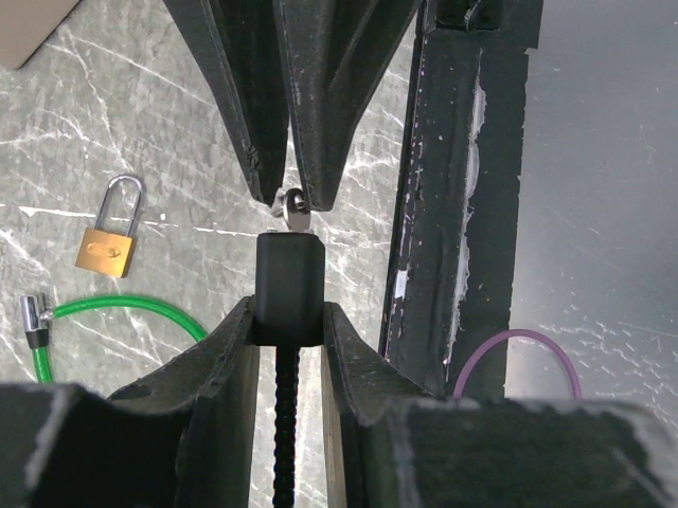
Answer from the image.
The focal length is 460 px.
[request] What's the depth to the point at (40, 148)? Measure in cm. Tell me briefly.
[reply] Maybe 52.1cm.
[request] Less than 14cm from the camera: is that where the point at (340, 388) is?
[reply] Yep.
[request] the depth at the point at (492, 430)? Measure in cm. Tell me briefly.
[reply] Close to 3.4cm.
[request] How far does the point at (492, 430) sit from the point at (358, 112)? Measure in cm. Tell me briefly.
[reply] 12.2cm or so.
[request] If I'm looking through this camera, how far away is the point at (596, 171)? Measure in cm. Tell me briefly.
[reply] Roughly 49.3cm.
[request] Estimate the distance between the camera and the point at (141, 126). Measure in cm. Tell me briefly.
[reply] Maybe 52.0cm.
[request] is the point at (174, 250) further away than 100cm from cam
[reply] Nope.
